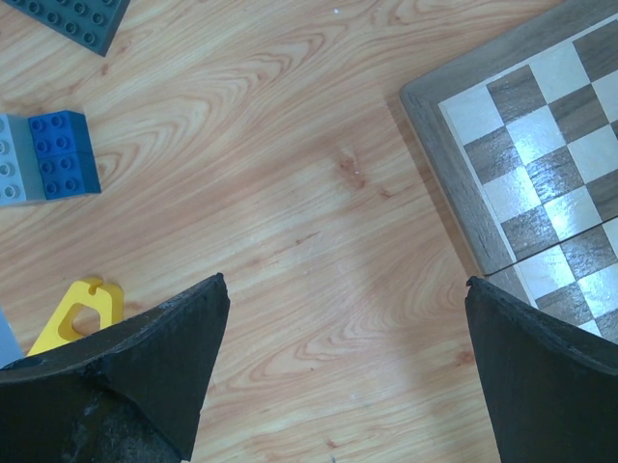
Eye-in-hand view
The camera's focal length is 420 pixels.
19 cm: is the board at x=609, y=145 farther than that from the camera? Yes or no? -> yes
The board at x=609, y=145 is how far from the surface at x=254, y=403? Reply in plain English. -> Roughly 32.7 cm in a straight line.
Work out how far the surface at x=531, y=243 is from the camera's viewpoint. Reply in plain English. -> About 27.1 cm.
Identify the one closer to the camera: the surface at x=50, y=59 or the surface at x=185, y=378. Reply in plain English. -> Looks like the surface at x=185, y=378.
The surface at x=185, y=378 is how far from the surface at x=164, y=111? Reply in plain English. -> Best guess: 27.2 cm.
